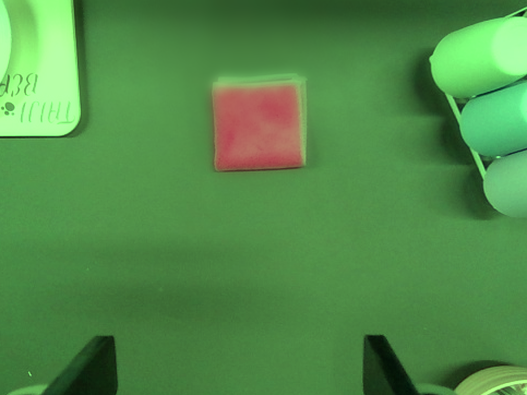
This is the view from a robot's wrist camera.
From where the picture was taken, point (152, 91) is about 0.572 meters away.
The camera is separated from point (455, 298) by 0.588 meters.
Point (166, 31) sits 0.559 meters from the camera.
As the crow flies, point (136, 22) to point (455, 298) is 0.576 meters.
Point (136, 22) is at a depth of 0.560 meters.
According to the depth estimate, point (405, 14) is 0.537 meters from the camera.
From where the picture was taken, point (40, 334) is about 0.635 meters away.
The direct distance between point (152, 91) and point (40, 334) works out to 0.405 meters.
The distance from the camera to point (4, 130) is 0.589 meters.
